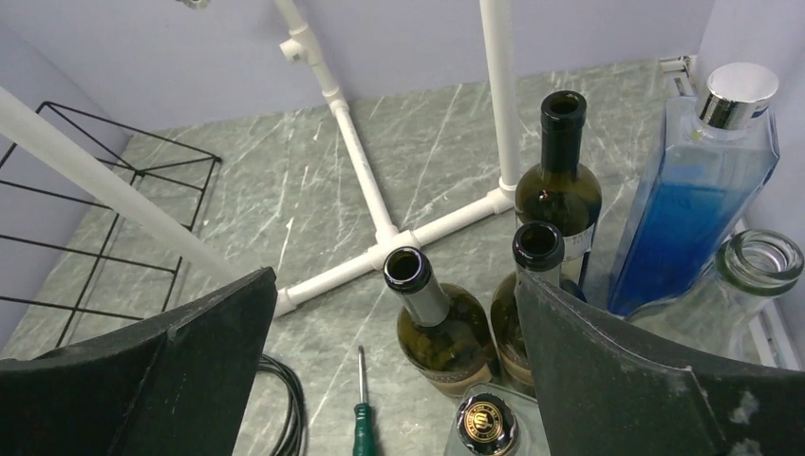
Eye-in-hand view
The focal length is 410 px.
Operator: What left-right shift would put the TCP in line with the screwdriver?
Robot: Around 1.7 inches to the left.
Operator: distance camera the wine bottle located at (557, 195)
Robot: It's about 13.3 inches away.
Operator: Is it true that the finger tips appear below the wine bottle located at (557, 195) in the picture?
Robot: Yes.
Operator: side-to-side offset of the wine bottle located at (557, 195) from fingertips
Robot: Around 5.0 inches to the right.
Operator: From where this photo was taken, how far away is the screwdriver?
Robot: Close to 17.9 inches.
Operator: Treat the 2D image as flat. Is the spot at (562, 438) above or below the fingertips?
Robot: The spot at (562, 438) appears below the fingertips in the 2D image.
